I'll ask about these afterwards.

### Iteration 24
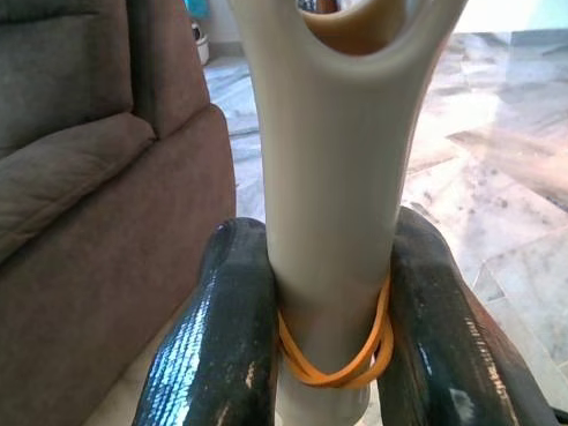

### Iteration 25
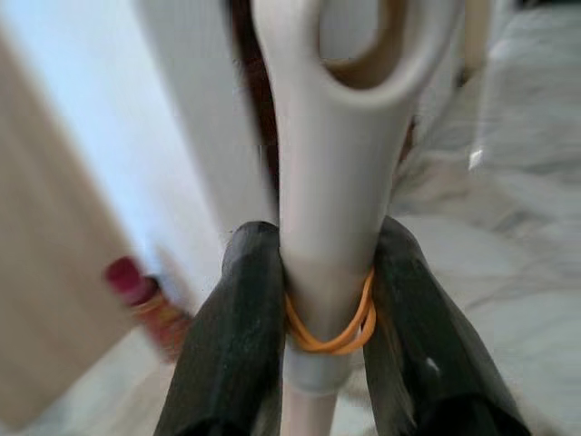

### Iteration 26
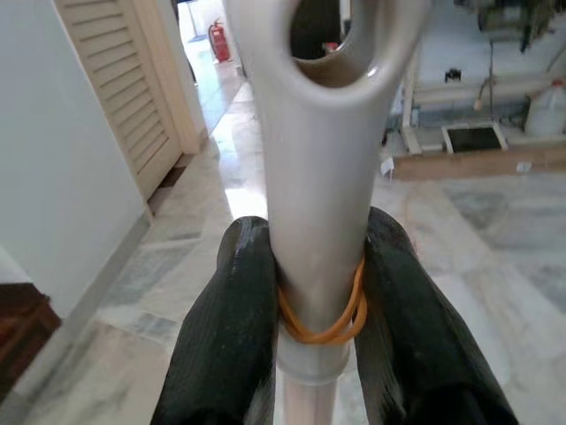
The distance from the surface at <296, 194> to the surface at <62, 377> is 118.1 centimeters.
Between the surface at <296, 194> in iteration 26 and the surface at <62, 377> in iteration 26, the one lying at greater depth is the surface at <62, 377> in iteration 26.
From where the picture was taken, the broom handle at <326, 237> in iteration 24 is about 6.7 centimeters away.
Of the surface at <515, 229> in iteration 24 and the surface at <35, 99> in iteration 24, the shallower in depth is the surface at <35, 99> in iteration 24.
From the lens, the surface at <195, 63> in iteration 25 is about 55.6 centimeters away.
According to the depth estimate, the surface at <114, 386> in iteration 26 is 93.0 centimeters from the camera.
